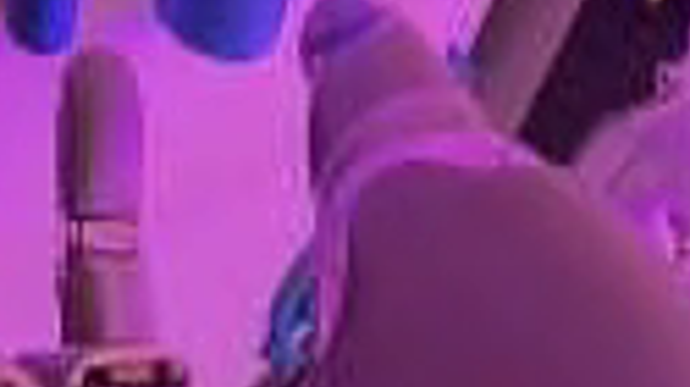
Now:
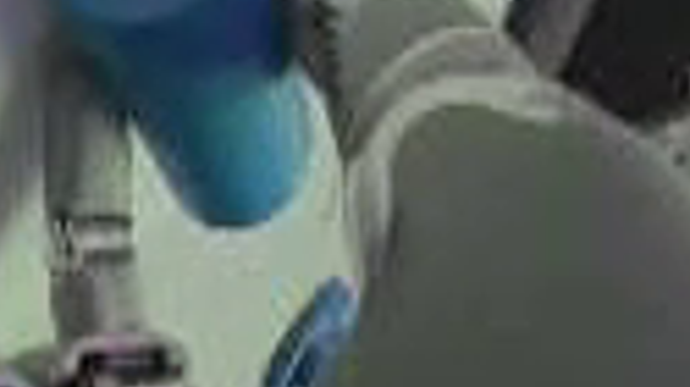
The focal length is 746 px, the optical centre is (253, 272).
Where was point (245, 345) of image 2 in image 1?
[256, 267]
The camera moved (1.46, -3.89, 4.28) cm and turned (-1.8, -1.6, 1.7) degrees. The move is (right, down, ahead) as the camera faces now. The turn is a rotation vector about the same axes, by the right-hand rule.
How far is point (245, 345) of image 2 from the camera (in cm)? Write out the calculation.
Same point in image 1: (256, 267)
Lens distortion: too large to triangulate
Depth by eye ≈ 32.0 cm
